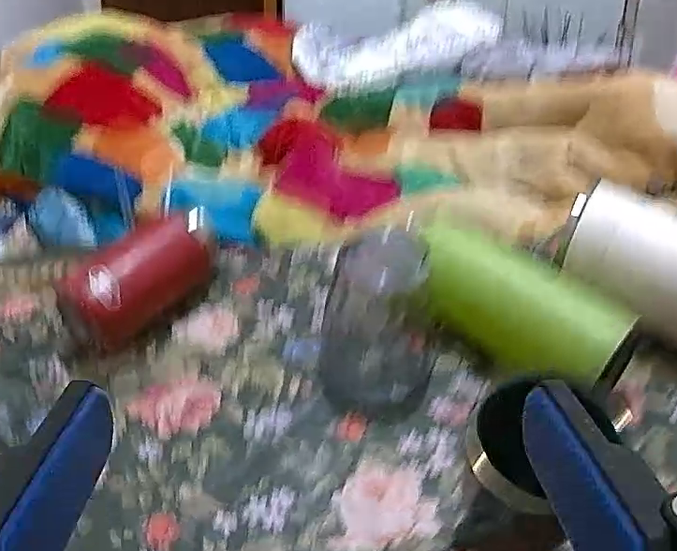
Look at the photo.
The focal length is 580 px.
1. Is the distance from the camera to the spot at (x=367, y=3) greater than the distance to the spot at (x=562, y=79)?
Yes.
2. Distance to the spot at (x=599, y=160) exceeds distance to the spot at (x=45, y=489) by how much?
641 mm.
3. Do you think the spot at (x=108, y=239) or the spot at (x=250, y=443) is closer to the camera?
The spot at (x=250, y=443).
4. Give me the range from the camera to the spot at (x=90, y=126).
705 mm.
